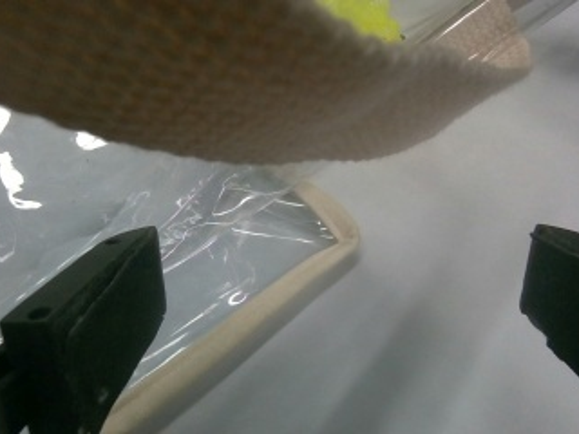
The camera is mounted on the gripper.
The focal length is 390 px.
What's the range from the camera to the beige strap at (190, 82)? Report lengths in centimeters. Number only. 3.4
Between point (429, 254) and point (373, 91), which is at greater depth? point (429, 254)
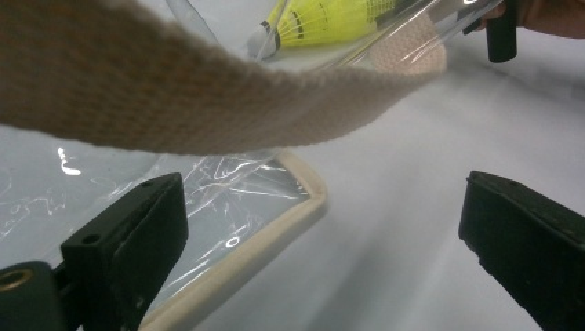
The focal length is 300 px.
What's the range from the camera to the shuttlecocks at (324, 17)? Report lengths in centimeters. Number only. 26.2
Between point (228, 184) and point (226, 294), which is at greater depth? point (228, 184)
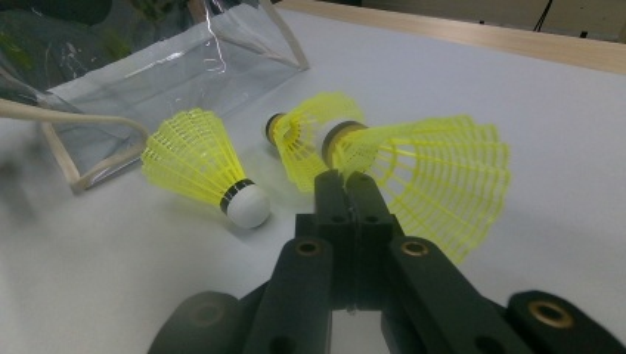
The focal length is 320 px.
What's the range from the camera to point (557, 130)? Report lengths in centimeters. Number only. 21.7
Between point (365, 189) and point (24, 323), which is at greater depth? point (24, 323)
